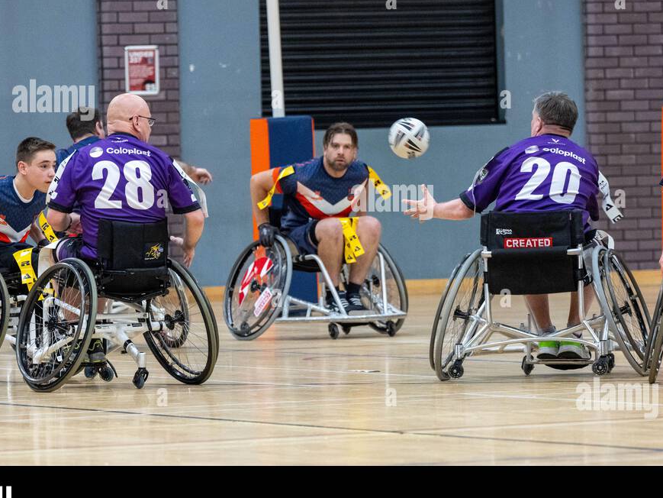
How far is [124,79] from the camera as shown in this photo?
22.7m

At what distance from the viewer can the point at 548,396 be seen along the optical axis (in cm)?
1033

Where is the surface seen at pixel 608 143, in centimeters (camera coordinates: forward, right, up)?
(2378, 221, 84)

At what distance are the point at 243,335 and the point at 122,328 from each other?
479cm

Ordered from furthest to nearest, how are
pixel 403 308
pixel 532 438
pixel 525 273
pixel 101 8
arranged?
pixel 101 8 > pixel 403 308 > pixel 525 273 > pixel 532 438

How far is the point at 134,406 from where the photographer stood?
10073mm

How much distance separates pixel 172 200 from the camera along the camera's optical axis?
11.4 meters

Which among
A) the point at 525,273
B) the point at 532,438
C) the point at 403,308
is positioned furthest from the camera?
the point at 403,308

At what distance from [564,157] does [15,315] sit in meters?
2.59

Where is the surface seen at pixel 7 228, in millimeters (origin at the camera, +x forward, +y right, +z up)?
(13062, -1415, 88)

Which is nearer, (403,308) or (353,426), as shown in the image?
(353,426)

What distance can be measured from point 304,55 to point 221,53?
0.67 metres

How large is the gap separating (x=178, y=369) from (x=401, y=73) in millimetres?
12050

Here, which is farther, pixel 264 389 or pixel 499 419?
pixel 264 389

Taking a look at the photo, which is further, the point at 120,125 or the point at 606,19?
the point at 606,19

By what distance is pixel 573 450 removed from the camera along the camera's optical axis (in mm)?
7581

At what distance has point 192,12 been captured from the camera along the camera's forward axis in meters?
22.9

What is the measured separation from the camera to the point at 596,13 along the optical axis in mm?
23548

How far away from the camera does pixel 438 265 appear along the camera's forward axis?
2374 centimetres

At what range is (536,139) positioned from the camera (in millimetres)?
11820

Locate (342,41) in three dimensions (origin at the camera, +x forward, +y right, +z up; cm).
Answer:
(2325, 8, 161)

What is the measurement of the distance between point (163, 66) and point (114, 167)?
11716 mm

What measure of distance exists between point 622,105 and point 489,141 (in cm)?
117
